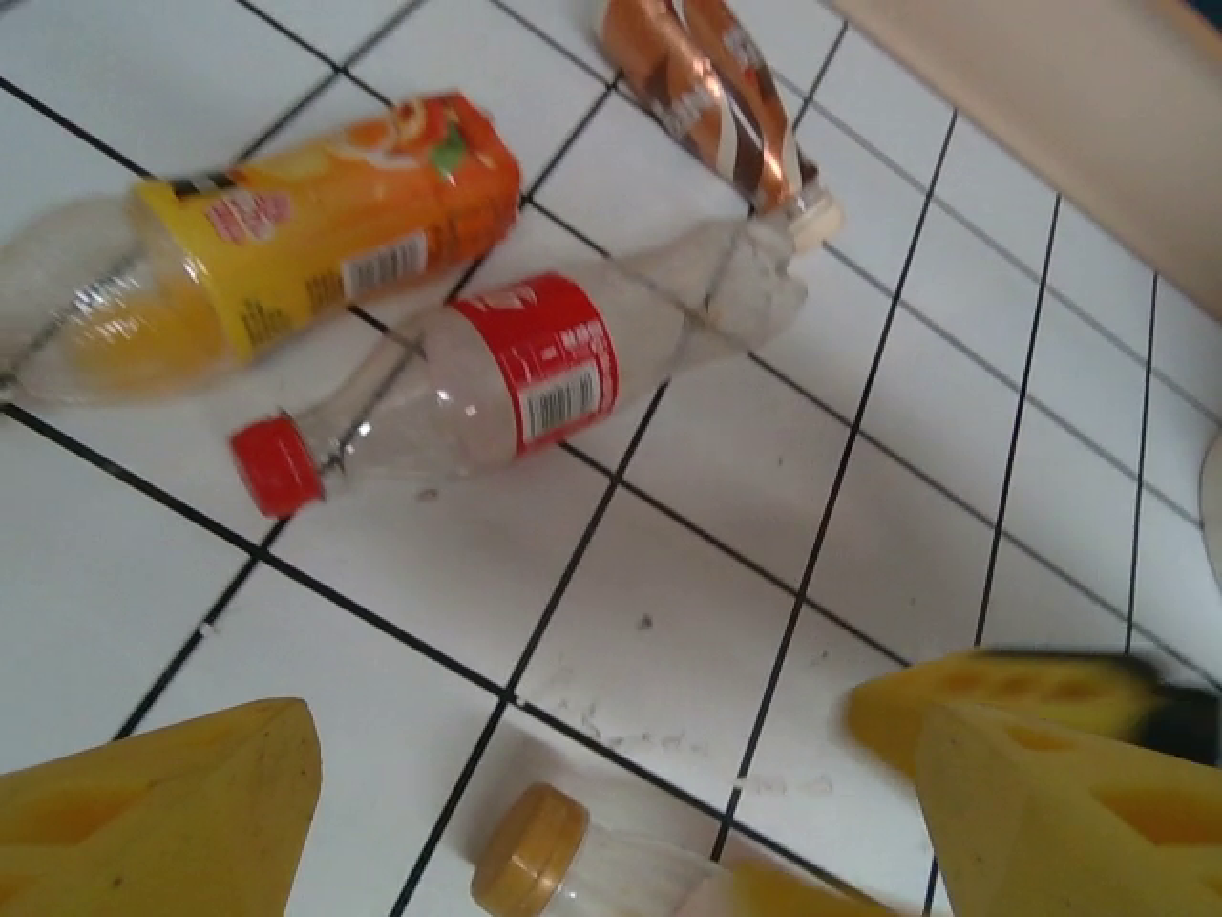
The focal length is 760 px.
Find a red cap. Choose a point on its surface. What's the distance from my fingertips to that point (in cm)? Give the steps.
Where the fingertips would meet: pixel (618, 738), depth: about 9.4 cm
Red cap: pixel (273, 457), depth: about 22.6 cm
Ahead = object depth - fingertip depth = 22.6 - 9.4 = 13.2 cm
Right of the fingertips: about -10.2 cm
Down from the fingertips: about -3.6 cm
Total distance = sqrt(ahead^2 + right^2 + down^2) = sqrt(13.2^2 + (-10.2)^2 + (-3.6)^2) = 17.1 cm
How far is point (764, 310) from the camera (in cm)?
35.9
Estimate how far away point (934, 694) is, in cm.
17.5
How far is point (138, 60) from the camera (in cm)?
30.2
